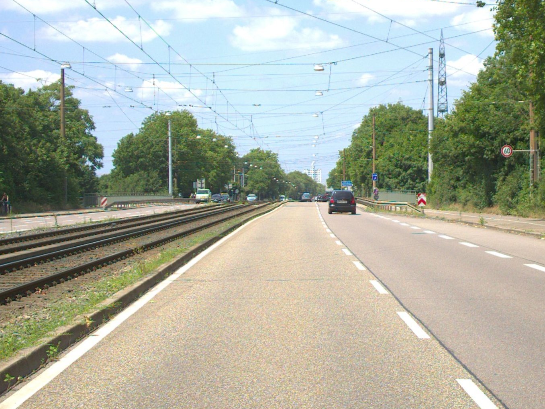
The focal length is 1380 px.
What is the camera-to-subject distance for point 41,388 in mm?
10499

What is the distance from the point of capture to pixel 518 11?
55386 mm

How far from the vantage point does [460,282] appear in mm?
22406

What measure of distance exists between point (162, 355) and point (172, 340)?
4.26 ft

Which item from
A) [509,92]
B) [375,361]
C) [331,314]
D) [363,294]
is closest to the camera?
[375,361]

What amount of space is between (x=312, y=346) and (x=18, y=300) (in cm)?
662

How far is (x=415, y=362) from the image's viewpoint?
12.1 m

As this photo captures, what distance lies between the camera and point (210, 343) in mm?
13470

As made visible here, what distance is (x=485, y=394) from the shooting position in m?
10.2

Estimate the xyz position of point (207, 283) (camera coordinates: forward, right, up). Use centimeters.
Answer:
(2190, -104, -125)

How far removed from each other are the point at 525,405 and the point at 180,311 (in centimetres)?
786

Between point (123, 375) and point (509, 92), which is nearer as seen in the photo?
point (123, 375)

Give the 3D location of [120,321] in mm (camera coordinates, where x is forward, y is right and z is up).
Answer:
(15807, -1736, -1331)

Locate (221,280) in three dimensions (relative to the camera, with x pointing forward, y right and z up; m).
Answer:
(22.54, -0.83, -1.23)

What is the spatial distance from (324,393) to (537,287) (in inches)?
461

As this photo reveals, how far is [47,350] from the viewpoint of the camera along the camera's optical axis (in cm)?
1176

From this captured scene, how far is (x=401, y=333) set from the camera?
568 inches

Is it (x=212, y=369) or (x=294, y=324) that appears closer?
(x=212, y=369)

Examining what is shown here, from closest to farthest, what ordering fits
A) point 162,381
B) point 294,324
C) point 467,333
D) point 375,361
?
point 162,381, point 375,361, point 467,333, point 294,324

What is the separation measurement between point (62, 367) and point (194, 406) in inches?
93.4

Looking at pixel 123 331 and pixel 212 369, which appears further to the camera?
pixel 123 331

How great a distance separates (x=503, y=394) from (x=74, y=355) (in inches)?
166

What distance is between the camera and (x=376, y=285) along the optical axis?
21.4 meters
